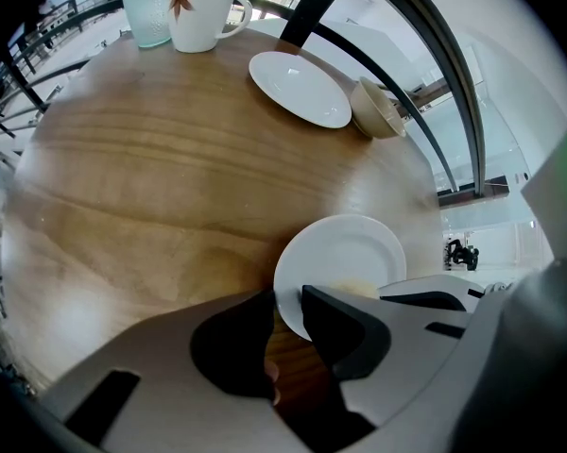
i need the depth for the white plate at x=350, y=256 133mm
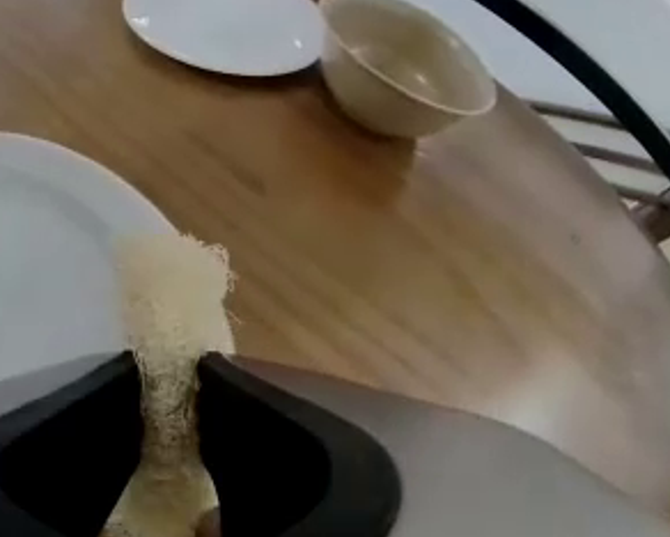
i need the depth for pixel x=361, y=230 184mm
